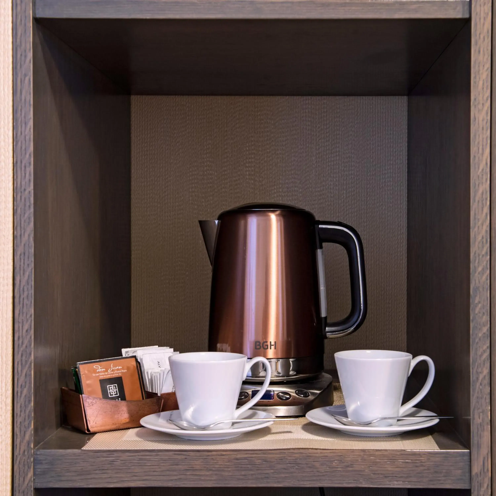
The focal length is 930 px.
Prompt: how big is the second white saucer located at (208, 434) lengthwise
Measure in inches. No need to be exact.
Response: 6 inches

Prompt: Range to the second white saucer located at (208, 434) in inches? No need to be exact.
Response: 40 inches

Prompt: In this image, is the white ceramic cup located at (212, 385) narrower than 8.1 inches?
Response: Yes

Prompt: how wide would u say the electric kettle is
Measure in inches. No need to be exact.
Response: 9 inches

